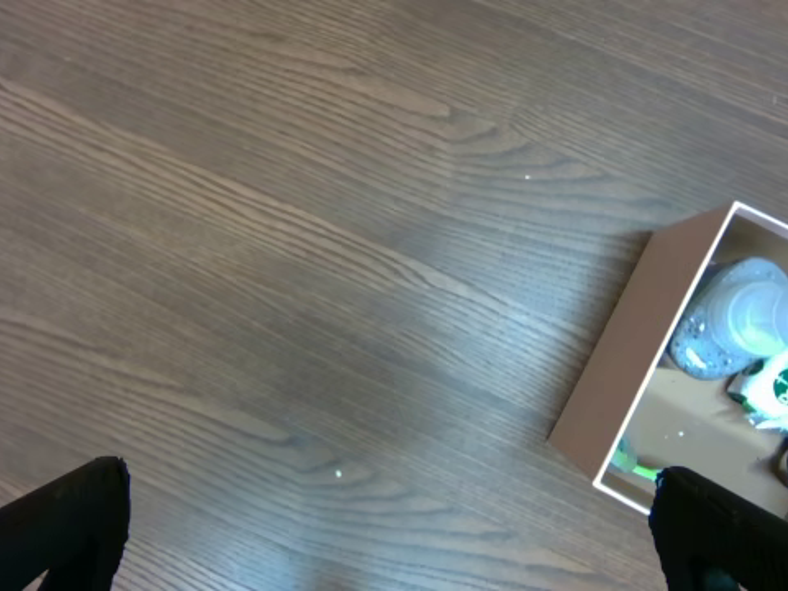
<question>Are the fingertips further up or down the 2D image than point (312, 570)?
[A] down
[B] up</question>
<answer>[B]</answer>
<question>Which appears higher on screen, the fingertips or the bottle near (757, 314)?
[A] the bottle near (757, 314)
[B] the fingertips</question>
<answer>[A]</answer>
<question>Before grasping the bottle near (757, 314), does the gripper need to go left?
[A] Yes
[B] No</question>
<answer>[B]</answer>
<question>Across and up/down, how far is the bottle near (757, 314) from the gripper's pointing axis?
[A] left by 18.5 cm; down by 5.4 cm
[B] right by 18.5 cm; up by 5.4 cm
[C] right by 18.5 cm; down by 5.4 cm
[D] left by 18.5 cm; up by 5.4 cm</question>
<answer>[C]</answer>
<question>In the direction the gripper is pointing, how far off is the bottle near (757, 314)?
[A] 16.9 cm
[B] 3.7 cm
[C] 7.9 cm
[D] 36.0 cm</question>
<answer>[A]</answer>
